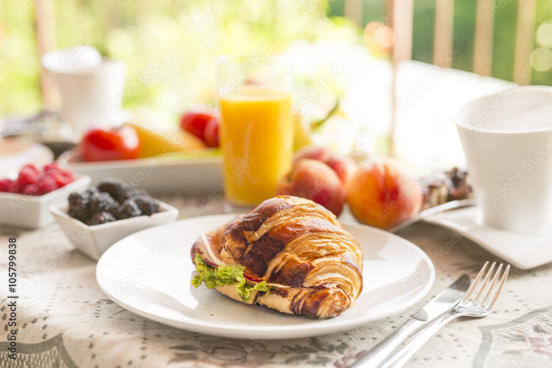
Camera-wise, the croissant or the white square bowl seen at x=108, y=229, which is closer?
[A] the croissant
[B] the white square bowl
[A] the croissant

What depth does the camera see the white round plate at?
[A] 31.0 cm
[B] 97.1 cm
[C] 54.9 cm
[C] 54.9 cm

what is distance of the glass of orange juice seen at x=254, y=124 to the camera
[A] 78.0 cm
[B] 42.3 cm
[A] 78.0 cm

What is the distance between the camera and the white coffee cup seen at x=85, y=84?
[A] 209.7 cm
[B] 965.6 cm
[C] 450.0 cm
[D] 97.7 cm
[D] 97.7 cm

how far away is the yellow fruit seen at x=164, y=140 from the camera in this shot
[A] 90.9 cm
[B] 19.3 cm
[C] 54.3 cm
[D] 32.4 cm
[A] 90.9 cm

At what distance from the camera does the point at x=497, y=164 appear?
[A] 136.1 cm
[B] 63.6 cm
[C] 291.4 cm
[B] 63.6 cm

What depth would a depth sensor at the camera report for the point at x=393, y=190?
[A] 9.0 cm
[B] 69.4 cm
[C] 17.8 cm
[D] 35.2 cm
[B] 69.4 cm

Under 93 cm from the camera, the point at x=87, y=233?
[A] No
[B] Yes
[B] Yes

